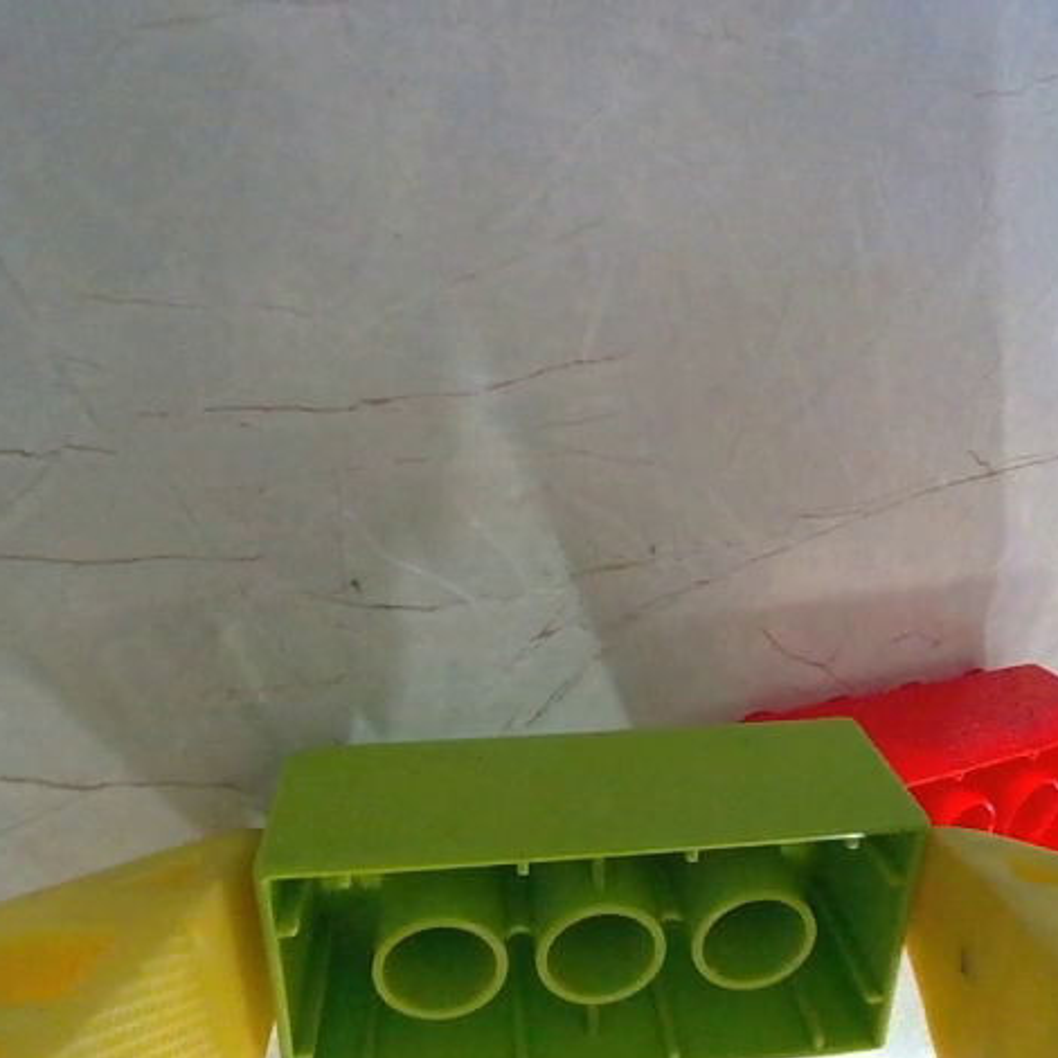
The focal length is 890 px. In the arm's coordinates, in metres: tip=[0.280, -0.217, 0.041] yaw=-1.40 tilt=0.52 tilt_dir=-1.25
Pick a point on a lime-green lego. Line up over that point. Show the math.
Lime-green lego: at (581, 865)
Going straight down, the gripper lands at: (595, 877)
Offset right in the image: about -0.004 m
Offset up in the image: about 0.007 m
Image right, in the arm's axes = (cos(yaw), sin(yaw)) = (cos(-1.40), sin(-1.40)) = (0.170, -0.985)
Image up, in the arm's axes = (-sin(yaw), cos(yaw)) = (0.985, 0.170)
Move = offset right * image right + offset up * image up = -0.004 * (0.170, -0.985) + 0.007 * (0.985, 0.170) = (0.006, 0.005) m
New position = tip + move = (0.280, -0.217) + (0.006, 0.005) = (0.286, -0.212) m
Length of the move = sqrt(0.006^2 + 0.005^2) = 0.008 m
Already lined up (within 0.02 m)? 0.008 < 0.02, so yes
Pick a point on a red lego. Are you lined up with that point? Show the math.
Red lego: at (984, 755)
Going straight down, the gripper lands at: (595, 877)
Offset right in the image: about 0.061 m
Offset up in the image: about -0.005 m (measured parallel to the ground, though from here the point appears above the landing spot)
Image right, in the arm's axes = (cos(yaw), sin(yaw)) = (cos(-1.40), sin(-1.40)) = (0.170, -0.985)
Image up, in the arm's axes = (-sin(yaw), cos(yaw)) = (0.985, 0.170)
Move = offset right * image right + offset up * image up = 0.061 * (0.170, -0.985) + (-0.005) * (0.985, 0.170) = (0.005, -0.061) m
New position = tip + move = (0.280, -0.217) + (0.005, -0.061) = (0.285, -0.278) m
Length of the move = sqrt(0.005^2 + (-0.061)^2) = 0.061 m
Lined up (within 0.02 m)? 0.061 >= 0.02, so no
